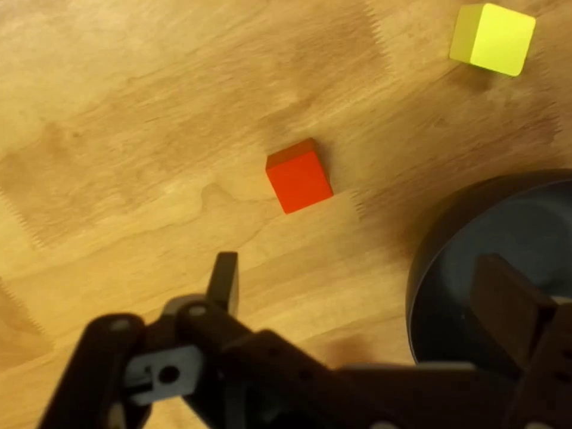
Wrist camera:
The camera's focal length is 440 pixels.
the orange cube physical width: 3 centimeters
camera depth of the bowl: 30 centimeters
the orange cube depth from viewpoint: 26 centimeters
